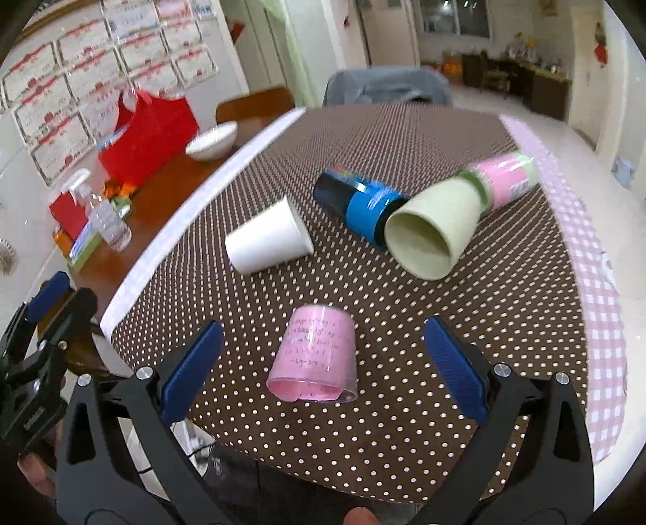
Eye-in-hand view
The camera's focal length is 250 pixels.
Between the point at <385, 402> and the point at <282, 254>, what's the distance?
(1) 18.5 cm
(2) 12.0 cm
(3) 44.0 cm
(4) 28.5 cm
1
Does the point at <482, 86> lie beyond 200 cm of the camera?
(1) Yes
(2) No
1
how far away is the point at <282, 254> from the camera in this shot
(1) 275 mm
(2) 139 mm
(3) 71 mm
1
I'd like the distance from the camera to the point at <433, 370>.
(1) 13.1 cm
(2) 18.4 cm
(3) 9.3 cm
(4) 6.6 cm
2
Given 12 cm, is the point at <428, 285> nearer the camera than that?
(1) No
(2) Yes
1
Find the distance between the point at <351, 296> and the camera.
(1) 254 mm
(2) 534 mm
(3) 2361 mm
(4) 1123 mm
1
